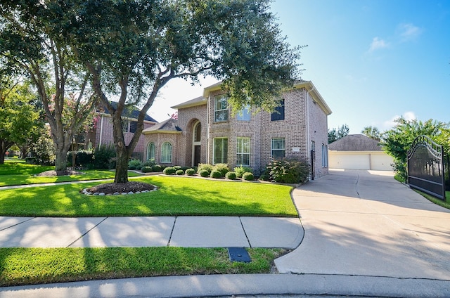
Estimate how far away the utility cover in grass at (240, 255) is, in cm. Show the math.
Endpoints: (228, 255), (249, 255)
Physical span ≈ 32.1 cm
Apparent span = 249 - 228 = 21 px
Focal length ≈ 200 px
Distance = focal length · physical span / apparent span = 200 · 32.1 / 21 = 305.7 cm
